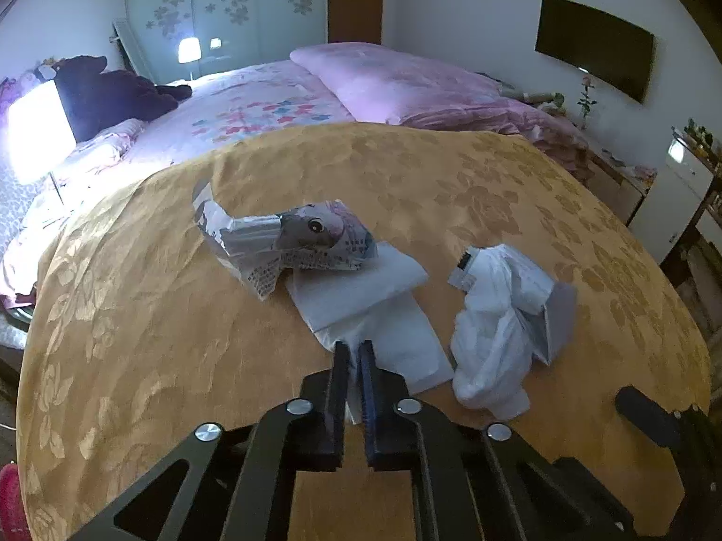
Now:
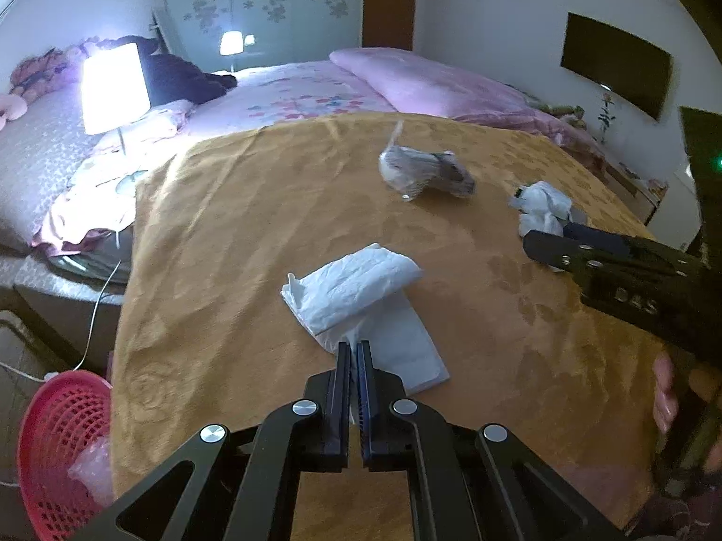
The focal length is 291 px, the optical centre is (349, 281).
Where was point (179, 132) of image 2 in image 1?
[122, 159]
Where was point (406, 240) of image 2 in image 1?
[249, 397]
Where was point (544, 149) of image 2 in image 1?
[518, 157]
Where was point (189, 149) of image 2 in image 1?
[76, 220]
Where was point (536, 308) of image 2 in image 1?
hidden
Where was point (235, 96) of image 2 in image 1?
[187, 109]
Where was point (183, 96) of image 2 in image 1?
[132, 115]
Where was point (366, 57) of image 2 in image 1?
[324, 55]
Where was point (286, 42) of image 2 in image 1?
[250, 43]
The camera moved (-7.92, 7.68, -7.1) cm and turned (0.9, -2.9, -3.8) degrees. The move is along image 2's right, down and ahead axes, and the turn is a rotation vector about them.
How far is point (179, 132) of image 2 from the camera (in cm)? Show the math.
Same point in image 1: (122, 159)
Lens distortion: too large to triangulate
Depth by eye ~ 74.8 cm
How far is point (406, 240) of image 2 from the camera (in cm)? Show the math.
Same point in image 1: (249, 397)
Lens distortion: too large to triangulate
Depth by eye ~ 18.8 cm
